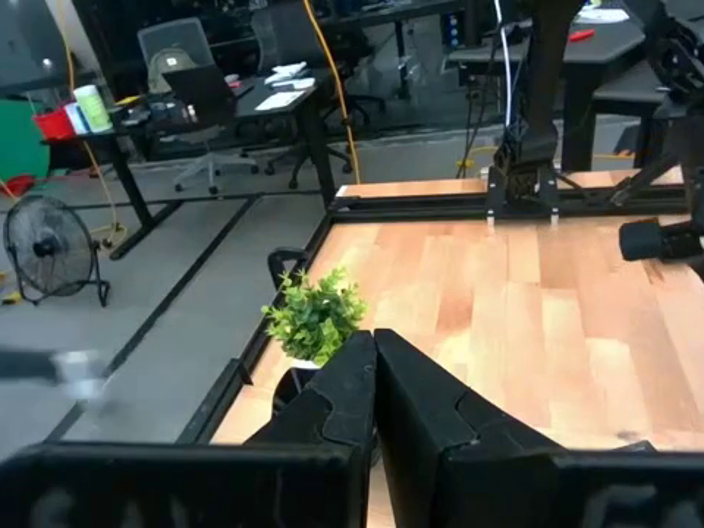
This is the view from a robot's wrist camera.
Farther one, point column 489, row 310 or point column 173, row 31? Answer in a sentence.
The farther one is point column 173, row 31.
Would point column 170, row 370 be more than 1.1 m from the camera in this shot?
Yes
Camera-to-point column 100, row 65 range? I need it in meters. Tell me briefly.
3.30 m, roughly.
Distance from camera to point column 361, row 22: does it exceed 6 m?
No
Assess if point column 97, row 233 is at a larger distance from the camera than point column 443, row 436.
Yes
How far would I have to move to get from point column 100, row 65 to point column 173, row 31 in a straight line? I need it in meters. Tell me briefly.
Around 0.79 m.
